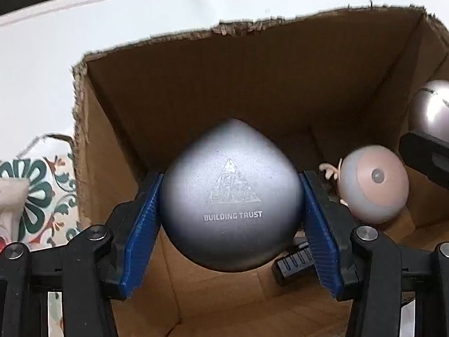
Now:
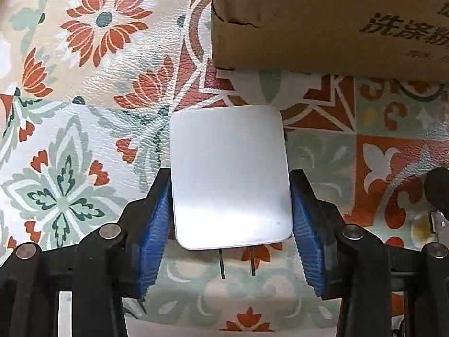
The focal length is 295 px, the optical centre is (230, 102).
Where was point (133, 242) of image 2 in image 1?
on the gripper
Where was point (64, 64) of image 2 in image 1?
hidden
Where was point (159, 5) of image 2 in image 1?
hidden
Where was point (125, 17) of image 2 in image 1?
hidden
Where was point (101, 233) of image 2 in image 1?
on the gripper
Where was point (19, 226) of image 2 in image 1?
out of view
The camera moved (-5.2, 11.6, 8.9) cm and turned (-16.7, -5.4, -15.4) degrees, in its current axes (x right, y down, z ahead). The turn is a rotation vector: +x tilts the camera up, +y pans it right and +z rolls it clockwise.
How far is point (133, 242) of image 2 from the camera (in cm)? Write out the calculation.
Match in image 1: it moves with the camera, so can't triangulate
Estimated depth ~ 7.0 cm
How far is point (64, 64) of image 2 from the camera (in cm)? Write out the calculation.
Match in image 1: hidden, so can't triangulate
Estimated depth ~ 13.9 cm
